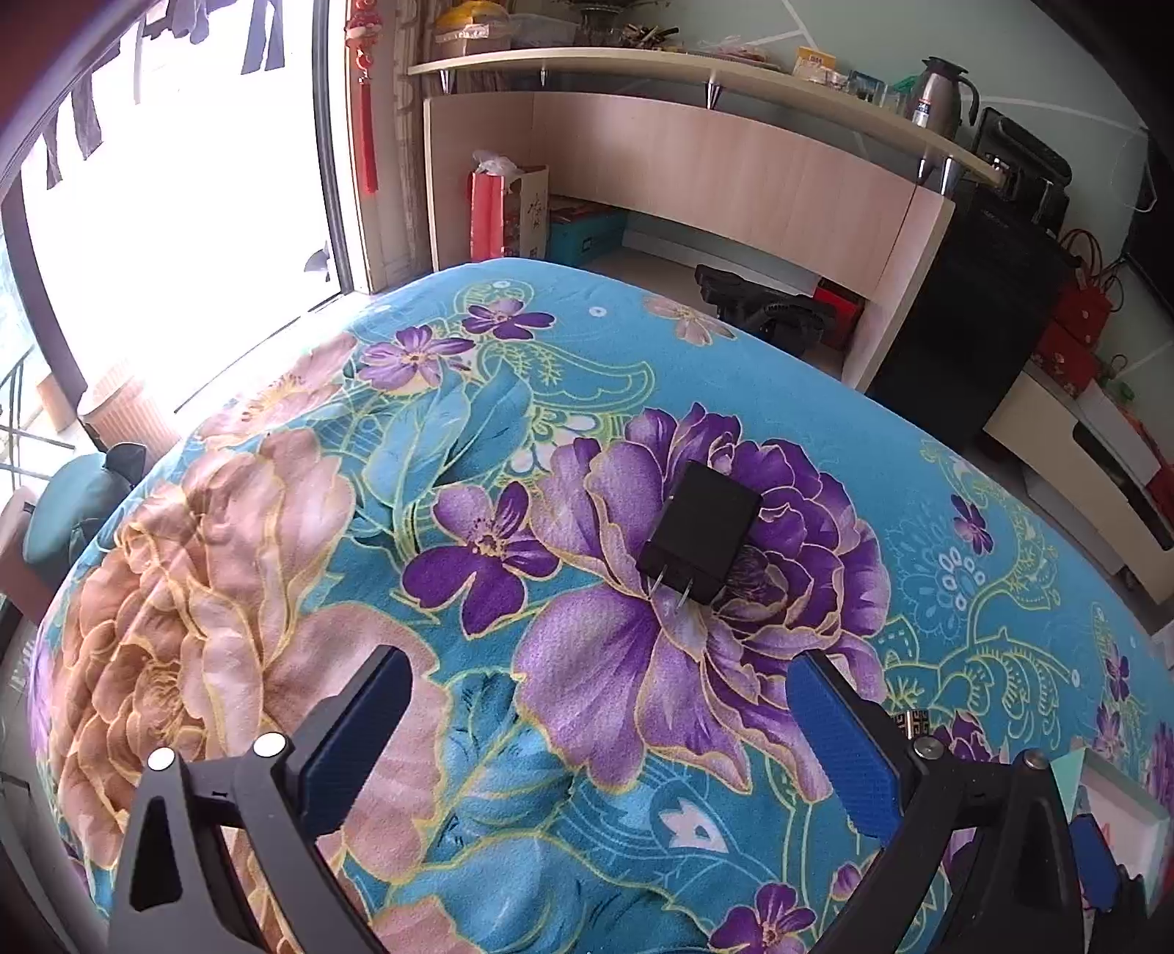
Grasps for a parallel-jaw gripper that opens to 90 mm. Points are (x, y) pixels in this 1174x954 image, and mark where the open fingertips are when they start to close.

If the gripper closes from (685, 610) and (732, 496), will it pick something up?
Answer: Yes

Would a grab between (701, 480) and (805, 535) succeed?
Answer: No

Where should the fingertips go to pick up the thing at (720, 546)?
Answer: [[637, 509], [754, 570]]

